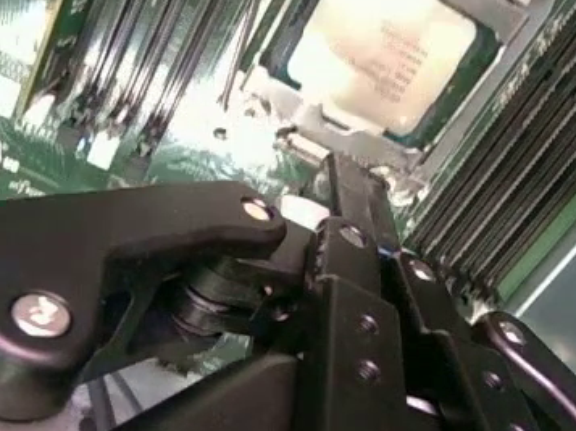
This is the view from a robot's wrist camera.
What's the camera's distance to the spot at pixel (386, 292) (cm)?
Approx. 12.3 centimeters.
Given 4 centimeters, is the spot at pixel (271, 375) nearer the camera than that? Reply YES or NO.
NO.
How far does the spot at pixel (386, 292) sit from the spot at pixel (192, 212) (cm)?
Approx. 4.2 centimeters.
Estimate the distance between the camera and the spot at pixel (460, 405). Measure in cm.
Approx. 8.8 centimeters.
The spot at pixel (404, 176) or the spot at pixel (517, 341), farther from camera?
The spot at pixel (404, 176).
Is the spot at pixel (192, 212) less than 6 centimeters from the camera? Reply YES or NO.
NO.
